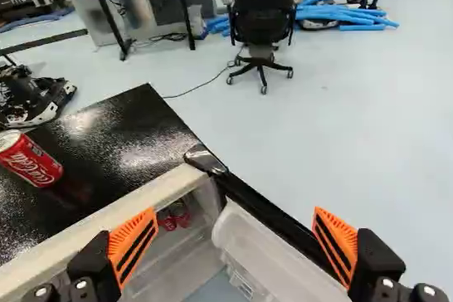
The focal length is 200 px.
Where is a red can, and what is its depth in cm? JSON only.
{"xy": [26, 158], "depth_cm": 32.3}
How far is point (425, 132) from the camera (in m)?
1.470
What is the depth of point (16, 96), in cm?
169.4
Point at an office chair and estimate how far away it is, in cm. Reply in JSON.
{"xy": [260, 12], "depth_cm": 155.7}
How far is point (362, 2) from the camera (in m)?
2.725
